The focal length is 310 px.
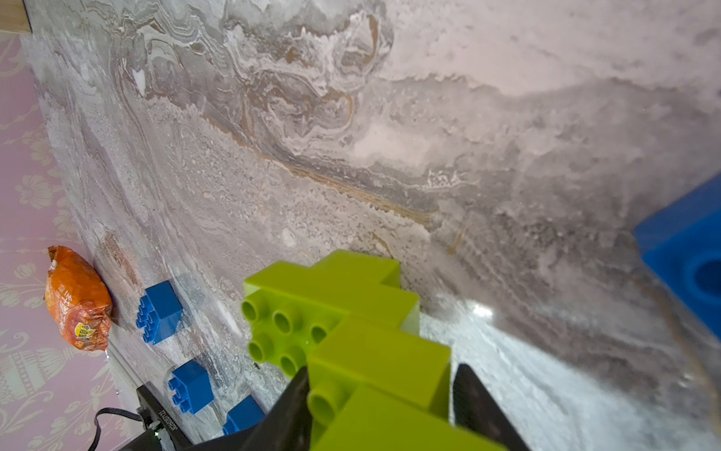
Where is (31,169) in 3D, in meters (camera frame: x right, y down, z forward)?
(-0.523, -0.084, 0.521)

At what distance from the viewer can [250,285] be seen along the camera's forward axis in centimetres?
12.1

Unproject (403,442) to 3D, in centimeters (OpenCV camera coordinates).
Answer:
(0.9, 4.2, 6.5)

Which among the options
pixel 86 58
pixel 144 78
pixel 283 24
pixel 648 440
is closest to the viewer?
pixel 648 440

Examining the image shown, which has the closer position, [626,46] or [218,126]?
[626,46]

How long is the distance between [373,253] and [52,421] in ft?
2.64

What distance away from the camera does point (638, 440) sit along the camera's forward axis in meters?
0.09

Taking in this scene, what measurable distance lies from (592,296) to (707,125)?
47 millimetres

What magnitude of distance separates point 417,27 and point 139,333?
0.51m

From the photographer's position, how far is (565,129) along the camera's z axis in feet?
0.26

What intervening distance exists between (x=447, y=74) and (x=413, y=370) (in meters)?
0.08

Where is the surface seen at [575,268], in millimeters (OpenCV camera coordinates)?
(63, 12, 86)

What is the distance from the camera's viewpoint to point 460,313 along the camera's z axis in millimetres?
115

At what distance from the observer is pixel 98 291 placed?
1.566ft

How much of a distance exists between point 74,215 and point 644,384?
0.68 m

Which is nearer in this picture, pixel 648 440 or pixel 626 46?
pixel 626 46

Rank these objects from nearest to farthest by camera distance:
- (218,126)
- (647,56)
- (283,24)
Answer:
(647,56), (283,24), (218,126)

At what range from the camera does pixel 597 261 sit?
0.269 ft

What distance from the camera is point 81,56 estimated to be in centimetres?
30.4

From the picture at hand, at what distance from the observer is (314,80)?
129mm

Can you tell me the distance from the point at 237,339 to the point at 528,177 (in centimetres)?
23.5

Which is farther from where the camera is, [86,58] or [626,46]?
[86,58]

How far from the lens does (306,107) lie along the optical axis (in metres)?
0.14
